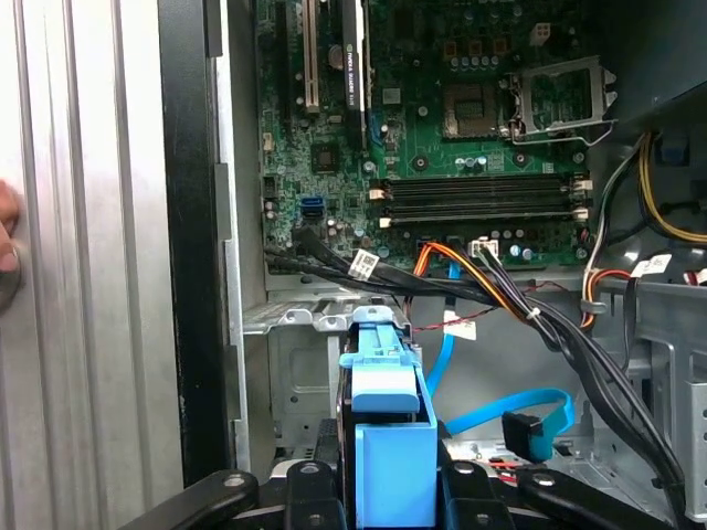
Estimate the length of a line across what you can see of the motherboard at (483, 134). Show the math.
Real size: about 24.6 cm
Edges: (261, 134), (605, 134)
Size in the image = 605 - 261 = 344 px
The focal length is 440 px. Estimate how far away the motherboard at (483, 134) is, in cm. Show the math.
Depth = focal length * real size / size in the image = 440 * 24.6 / 344 = 31.5 cm
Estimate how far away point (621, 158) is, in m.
0.333
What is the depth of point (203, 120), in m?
0.175
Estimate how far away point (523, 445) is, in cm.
14.9
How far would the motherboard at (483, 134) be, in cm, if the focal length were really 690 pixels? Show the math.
Depth = focal length * real size / size in the image = 690 * 24.6 / 344 = 49.3 cm
